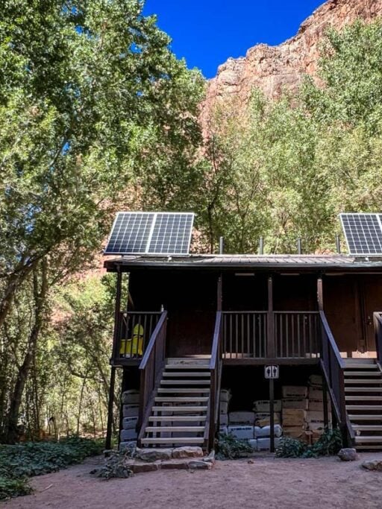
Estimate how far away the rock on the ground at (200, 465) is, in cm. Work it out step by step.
Edges: (188, 464), (213, 464)
Real size ≈ 41.7 cm
Size in the image = 213 - 188 = 25 px
Focal length ≈ 480 px
Depth = focal length · real size / size in the image = 480 · 41.7 / 25 = 800.6 cm
